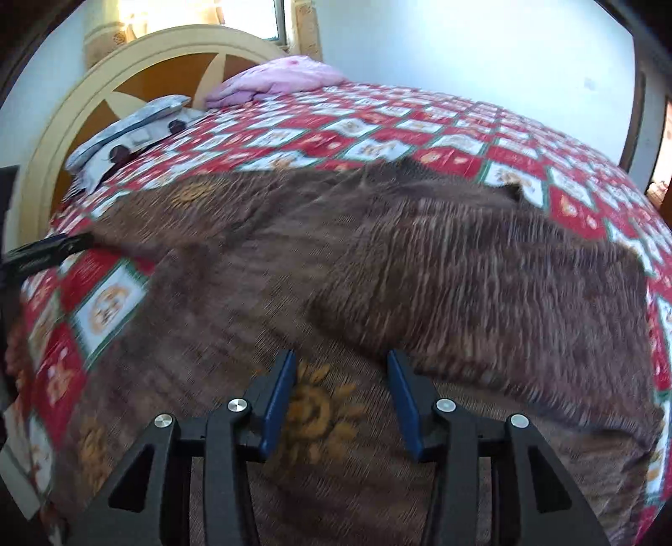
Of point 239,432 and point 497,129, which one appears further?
point 497,129

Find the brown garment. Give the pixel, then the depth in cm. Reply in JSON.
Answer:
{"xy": [378, 269], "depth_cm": 13.8}

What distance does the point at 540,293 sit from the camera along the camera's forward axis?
0.121m

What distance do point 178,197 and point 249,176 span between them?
0.092 meters

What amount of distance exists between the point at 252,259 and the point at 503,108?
4.041 ft

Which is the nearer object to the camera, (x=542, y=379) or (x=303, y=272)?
(x=542, y=379)

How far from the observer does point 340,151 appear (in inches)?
12.44

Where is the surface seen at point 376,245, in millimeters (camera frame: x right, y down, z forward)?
(22, -25, 150)

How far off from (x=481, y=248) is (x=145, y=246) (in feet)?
0.898

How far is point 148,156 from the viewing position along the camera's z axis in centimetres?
49.6

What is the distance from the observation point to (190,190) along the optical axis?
256 millimetres

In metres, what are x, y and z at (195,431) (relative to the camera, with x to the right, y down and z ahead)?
(-0.045, 0.045, 0.063)

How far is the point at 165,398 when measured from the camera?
0.104m

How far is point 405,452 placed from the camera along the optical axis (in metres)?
0.085

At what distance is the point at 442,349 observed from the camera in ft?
0.360

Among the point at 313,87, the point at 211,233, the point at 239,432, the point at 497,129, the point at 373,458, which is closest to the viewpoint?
the point at 239,432

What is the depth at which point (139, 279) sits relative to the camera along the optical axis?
17.4cm

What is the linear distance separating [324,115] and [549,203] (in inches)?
18.03
